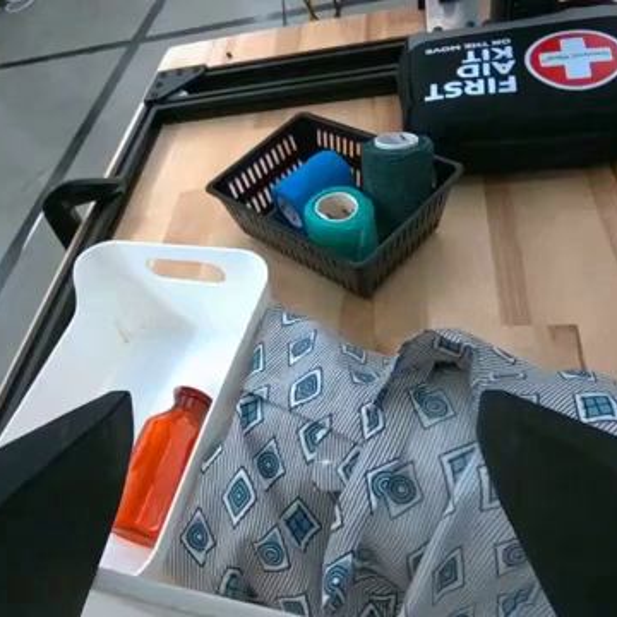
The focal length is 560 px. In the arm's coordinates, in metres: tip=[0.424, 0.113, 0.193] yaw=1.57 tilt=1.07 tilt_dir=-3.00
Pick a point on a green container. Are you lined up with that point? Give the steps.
Green container: at (343, 223)
Where the gripper would land if lowered straight down: (381, 599)
Error right in the picture ≈ 0.006 m (measured in the arm's xy plane; from this camera angle, the point appears left of the landing spot)
Error up in the picture ≈ 0.223 m
Picture right, in the arm's axes = (cos(yaw), sin(yaw)) = (cos(1.57), sin(1.57)) = (0.001, 1.000)
Picture up, in the arm's axes = (-sin(yaw), cos(yaw)) = (-1.000, 0.001)
Move = error right × picture right + error up × picture up = 0.006 × (0.001, 1.000) + 0.223 × (-1.000, 0.001) = (-0.223, 0.006) m
New position = tip + move = (0.424, 0.113) + (-0.223, 0.006) = (0.201, 0.119) m
Distance to move = √((-0.223)² + 0.006²) = 0.223 m
Lined up (within 0.02 m)? 0.223 ≥ 0.02, so no
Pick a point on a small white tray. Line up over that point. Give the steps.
Small white tray: at (108, 371)
Where the gripper would land if lowered straight down: (381, 599)
Error right in the picture ≈ -0.171 m
Error up in the picture ≈ 0.165 m
Picture right, in the arm's axes = (cos(yaw), sin(yaw)) = (cos(1.57), sin(1.57)) = (0.001, 1.000)
Picture up, in the arm's axes = (-sin(yaw), cos(yaw)) = (-1.000, 0.001)
Move = error right × picture right + error up × picture up = -0.171 × (0.001, 1.000) + 0.165 × (-1.000, 0.001) = (-0.165, -0.171) m
New position = tip + move = (0.424, 0.113) + (-0.165, -0.171) = (0.259, -0.058) m
Distance to move = √((-0.165)² + (-0.171)²) = 0.238 m
Lined up already (within 0.02 m)? 0.238 ≥ 0.02, so no
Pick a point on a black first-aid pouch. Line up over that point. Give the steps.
Black first-aid pouch: at (535, 77)
Where the gripper would land if lowered straight down: (381, 599)
Error right in the picture ≈ 0.157 m
Error up in the picture ≈ 0.330 m
Picture right, in the arm's axes = (cos(yaw), sin(yaw)) = (cos(1.57), sin(1.57)) = (0.001, 1.000)
Picture up, in the arm's axes = (-sin(yaw), cos(yaw)) = (-1.000, 0.001)
Move = error right × picture right + error up × picture up = 0.157 × (0.001, 1.000) + 0.330 × (-1.000, 0.001) = (-0.330, 0.157) m
New position = tip + move = (0.424, 0.113) + (-0.330, 0.157) = (0.094, 0.270) m
Distance to move = √((-0.330)² + 0.157²) = 0.365 m
Lined up already (within 0.02 m)? 0.365 ≥ 0.02, so no
